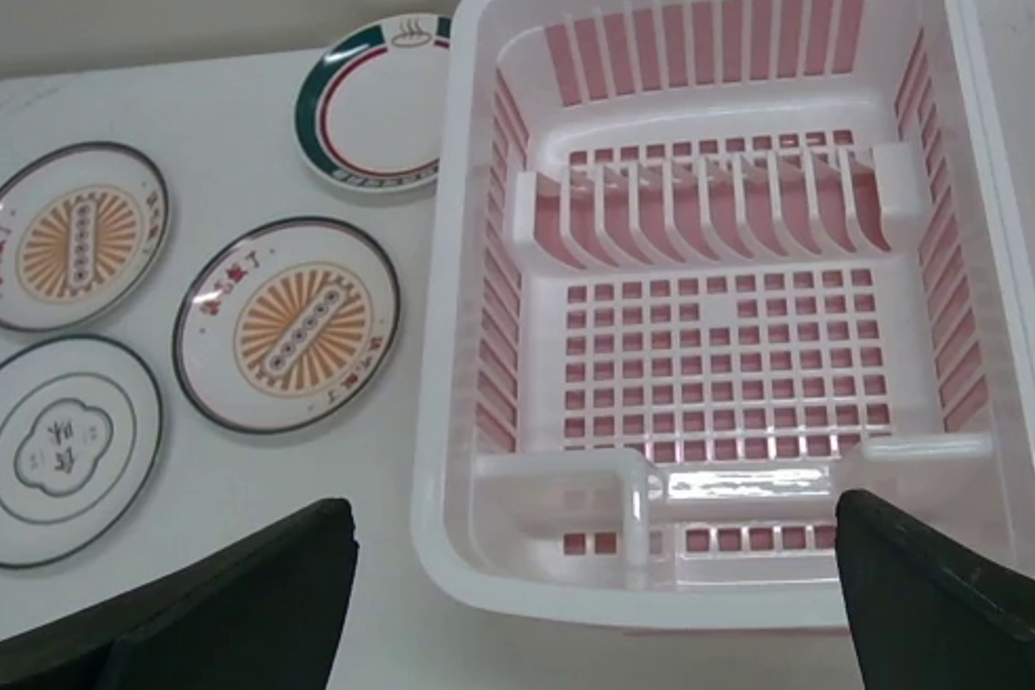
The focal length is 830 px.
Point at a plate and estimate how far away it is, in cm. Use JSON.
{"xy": [55, 438], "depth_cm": 61.8}
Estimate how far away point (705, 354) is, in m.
0.564
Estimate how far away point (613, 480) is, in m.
0.456
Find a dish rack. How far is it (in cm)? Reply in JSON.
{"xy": [733, 291], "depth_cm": 57.8}
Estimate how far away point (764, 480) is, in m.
0.505
